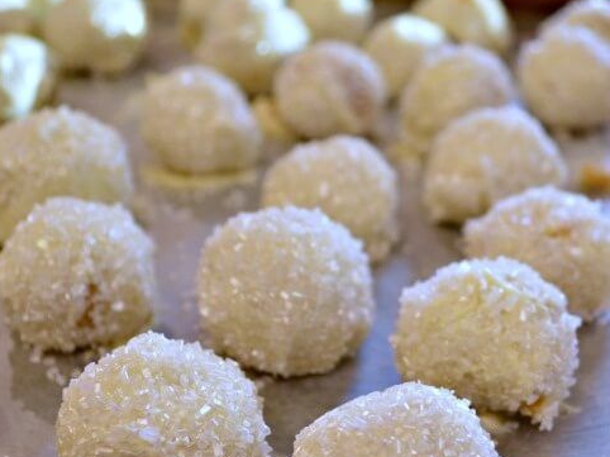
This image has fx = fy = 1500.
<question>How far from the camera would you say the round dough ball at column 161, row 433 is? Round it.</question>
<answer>0.22 metres.</answer>
